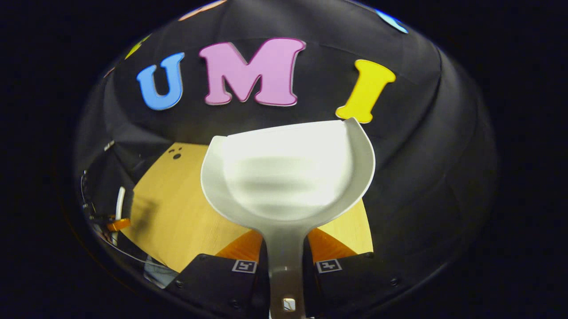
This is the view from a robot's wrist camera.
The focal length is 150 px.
| deeper of the point at (252,138) and the point at (360,231) | point at (360,231) |
| farther of the point at (229,71) and the point at (325,184) | point at (229,71) |
| depth reading for the dustpan located at (288,177) (centimetres) | 16.4 |
| viewer distance to the point at (302,141) (centimetres) | 17.4 |
| closer one (the point at (317,182), the point at (217,222)) | point at (317,182) |
| the point at (252,138)–the dustpan located at (288,177) distance (centimetres) | 7.8 |
| measured distance the point at (302,141) to the point at (360,231) (centimetres) | 39.4 |
